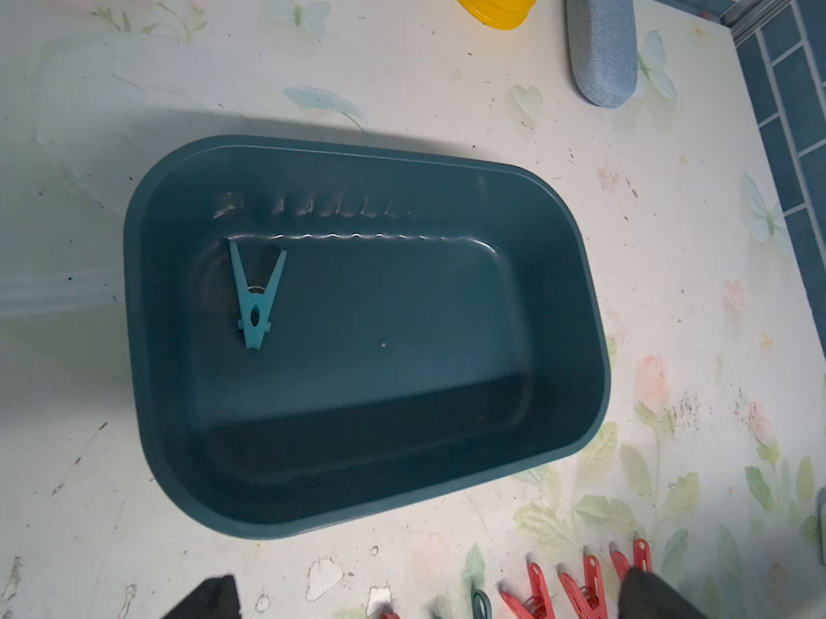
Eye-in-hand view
Does the red clothespin at column 536, row 618 sit sideways between the light-blue clothespin at column 256, row 296 and the image's left edge?
no

A curtain drawn sideways across the camera's view hides the red clothespin at column 536, row 618 sooner than the light-blue clothespin at column 256, row 296. Was it drawn from the left or right?
right

